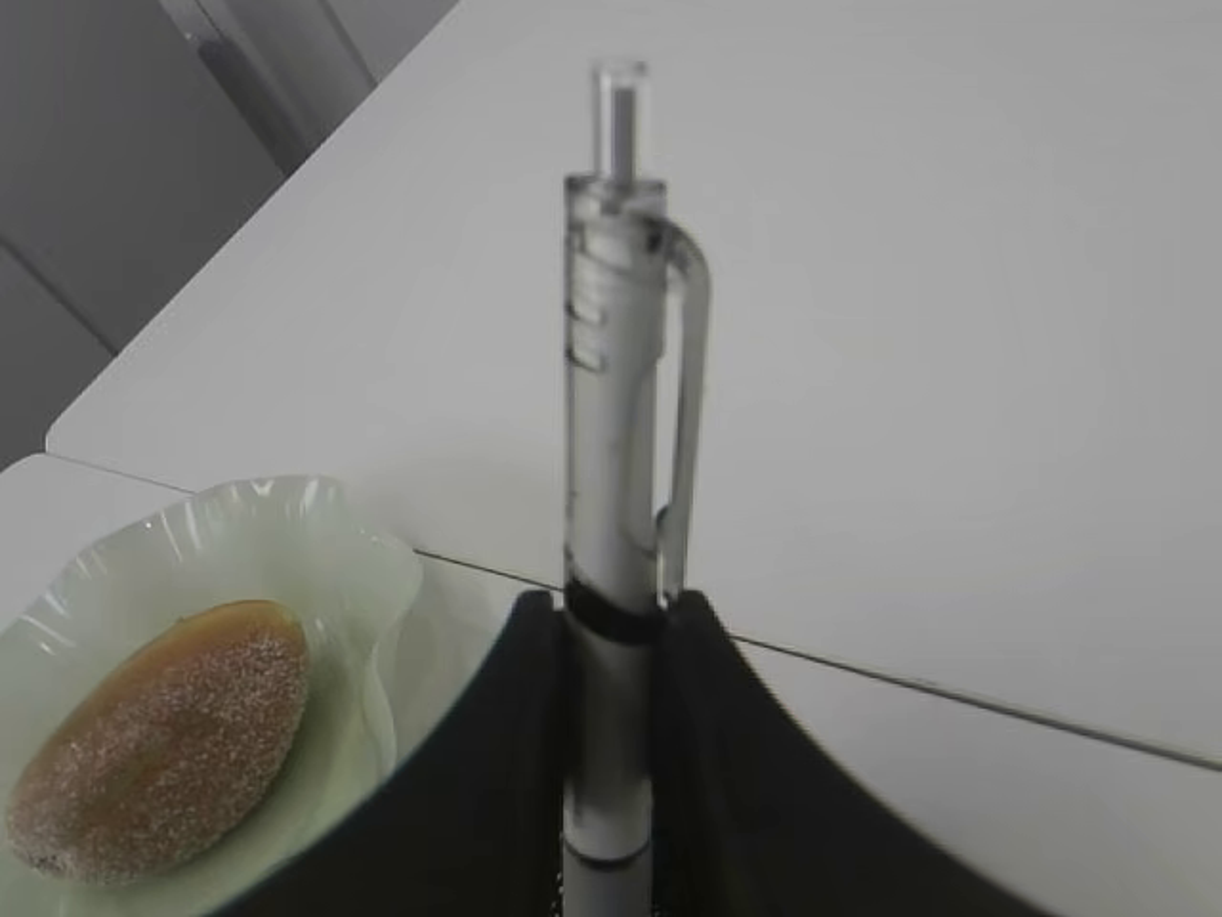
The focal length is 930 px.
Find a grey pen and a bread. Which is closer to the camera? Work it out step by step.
Grey pen: at (625, 249), depth: about 9.2 cm
Bread: at (167, 755), depth: about 30.6 cm
Compare the depths: 9.2 < 30.6
Closer to the camera: grey pen
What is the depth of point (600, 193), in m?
0.092
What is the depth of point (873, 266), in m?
0.409
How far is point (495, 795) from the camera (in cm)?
7.5
